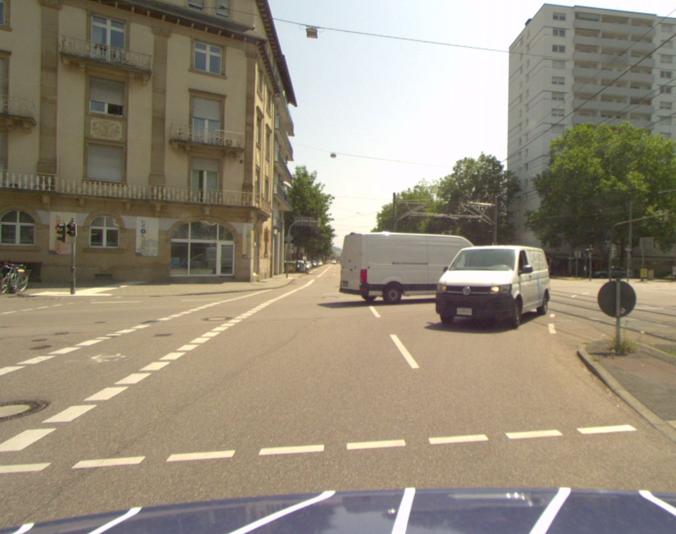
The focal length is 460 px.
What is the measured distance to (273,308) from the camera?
52.3 ft

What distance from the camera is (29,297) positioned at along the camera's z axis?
21.1 m

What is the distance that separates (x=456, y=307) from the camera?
34.1 ft

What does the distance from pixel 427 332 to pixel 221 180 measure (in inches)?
874

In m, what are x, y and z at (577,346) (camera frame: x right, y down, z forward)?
(4.76, 1.58, 8.41)

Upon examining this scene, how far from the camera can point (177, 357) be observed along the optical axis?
850 centimetres

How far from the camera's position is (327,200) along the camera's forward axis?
6053cm

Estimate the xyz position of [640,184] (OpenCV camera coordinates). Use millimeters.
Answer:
(36941, -10033, 50410)

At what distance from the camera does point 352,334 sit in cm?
1028

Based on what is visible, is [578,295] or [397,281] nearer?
[397,281]

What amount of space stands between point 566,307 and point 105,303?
17557 millimetres

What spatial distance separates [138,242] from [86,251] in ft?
8.01

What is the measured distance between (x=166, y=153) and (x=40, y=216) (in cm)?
689

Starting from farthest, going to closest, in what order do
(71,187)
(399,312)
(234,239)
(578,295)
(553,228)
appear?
(553,228)
(234,239)
(71,187)
(578,295)
(399,312)

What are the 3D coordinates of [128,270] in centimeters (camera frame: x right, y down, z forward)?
(-1128, 14, 2763)

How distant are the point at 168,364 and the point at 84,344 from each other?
3.05 metres

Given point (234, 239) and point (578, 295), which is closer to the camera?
point (578, 295)

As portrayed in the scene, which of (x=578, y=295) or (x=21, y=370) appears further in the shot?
(x=578, y=295)

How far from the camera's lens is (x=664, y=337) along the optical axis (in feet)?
30.6

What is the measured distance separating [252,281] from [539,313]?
21.5m

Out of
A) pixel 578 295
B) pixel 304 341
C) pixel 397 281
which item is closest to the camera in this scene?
pixel 304 341

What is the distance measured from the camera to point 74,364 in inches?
326

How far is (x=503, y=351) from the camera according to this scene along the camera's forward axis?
8.12 m
